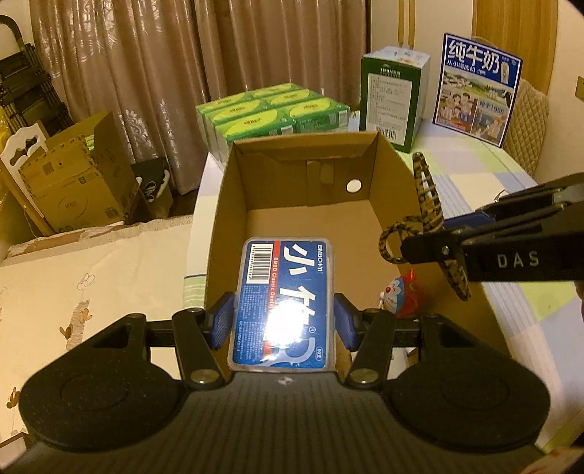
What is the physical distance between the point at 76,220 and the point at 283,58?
1.25m

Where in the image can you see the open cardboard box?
[303,218]

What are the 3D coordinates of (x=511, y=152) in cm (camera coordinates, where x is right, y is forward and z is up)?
(81.0, 69.8, 28.4)

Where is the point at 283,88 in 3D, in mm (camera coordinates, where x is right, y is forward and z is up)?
(-6, 616, 361)

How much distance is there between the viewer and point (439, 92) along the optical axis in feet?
1.94

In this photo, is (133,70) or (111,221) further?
(133,70)

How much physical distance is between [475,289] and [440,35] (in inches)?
36.09

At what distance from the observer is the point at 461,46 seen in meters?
0.46

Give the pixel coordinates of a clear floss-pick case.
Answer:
(283, 303)

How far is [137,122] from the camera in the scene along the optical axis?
1347 millimetres

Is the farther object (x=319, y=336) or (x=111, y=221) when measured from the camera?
(x=111, y=221)

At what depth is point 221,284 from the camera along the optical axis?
0.23m

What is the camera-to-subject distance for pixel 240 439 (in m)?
0.04

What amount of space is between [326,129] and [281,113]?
0.09 meters

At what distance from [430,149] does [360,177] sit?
295 millimetres

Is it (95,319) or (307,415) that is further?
(95,319)

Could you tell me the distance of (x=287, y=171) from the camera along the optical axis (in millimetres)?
395

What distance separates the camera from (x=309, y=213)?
431 millimetres

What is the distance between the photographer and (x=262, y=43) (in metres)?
1.19
